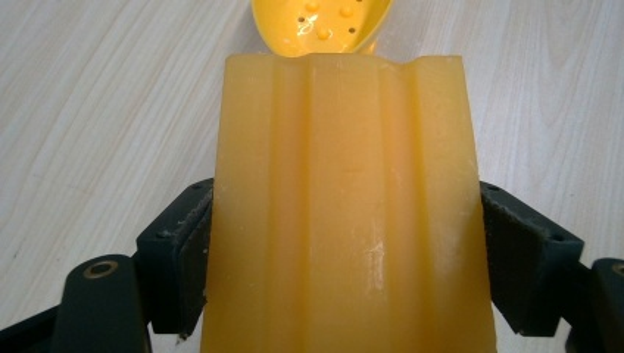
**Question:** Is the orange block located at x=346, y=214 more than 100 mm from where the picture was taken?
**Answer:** nope

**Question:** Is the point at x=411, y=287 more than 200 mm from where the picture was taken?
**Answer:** nope

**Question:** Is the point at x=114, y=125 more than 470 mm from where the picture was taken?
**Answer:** nope

